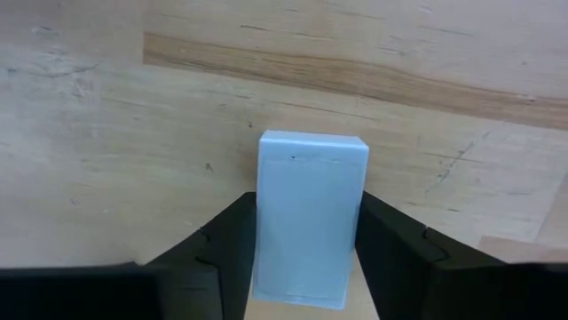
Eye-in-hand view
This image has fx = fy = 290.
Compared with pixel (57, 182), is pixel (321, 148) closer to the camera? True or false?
True.
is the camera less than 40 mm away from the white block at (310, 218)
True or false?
False.
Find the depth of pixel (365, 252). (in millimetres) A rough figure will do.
Around 91 mm.
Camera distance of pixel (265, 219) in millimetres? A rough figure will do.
Around 97 mm.
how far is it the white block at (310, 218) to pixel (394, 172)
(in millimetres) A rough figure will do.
Around 37 mm.
